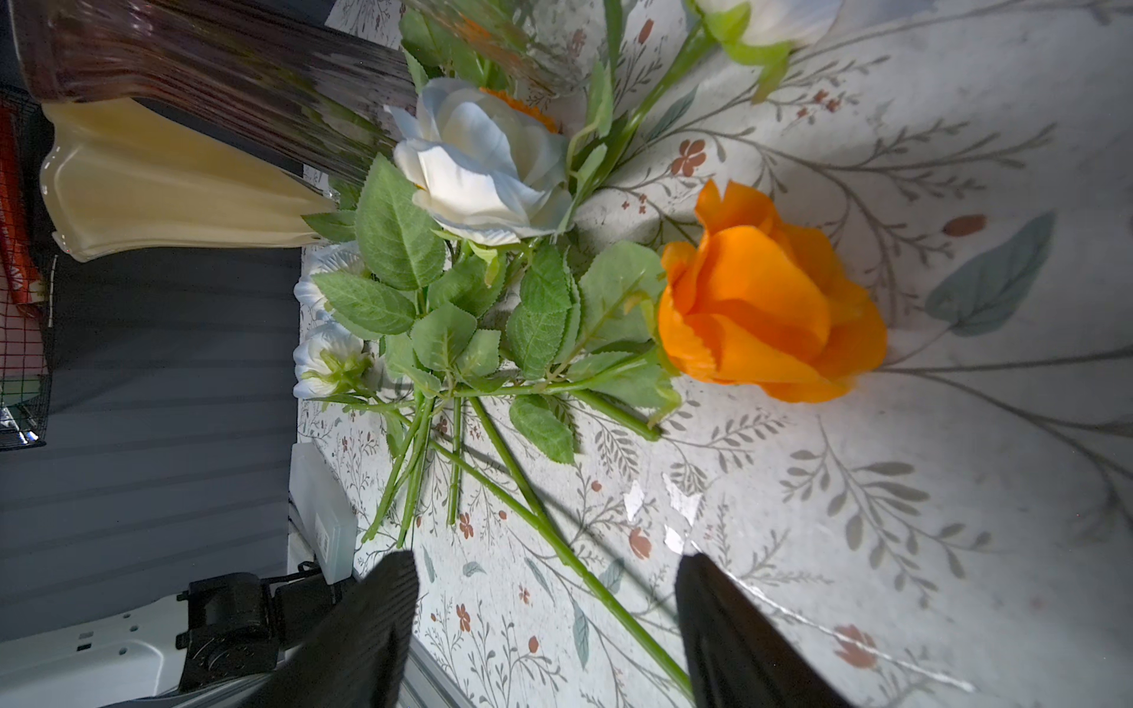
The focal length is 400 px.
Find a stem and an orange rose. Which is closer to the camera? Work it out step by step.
Stem: pixel (588, 396), depth ≈ 20.6 cm
Orange rose: pixel (765, 318), depth ≈ 10.6 cm
Compare the depths: 10.6 < 20.6
Closer to the camera: orange rose
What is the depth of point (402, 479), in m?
0.338
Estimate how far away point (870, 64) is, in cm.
13.0
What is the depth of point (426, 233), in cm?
19.0
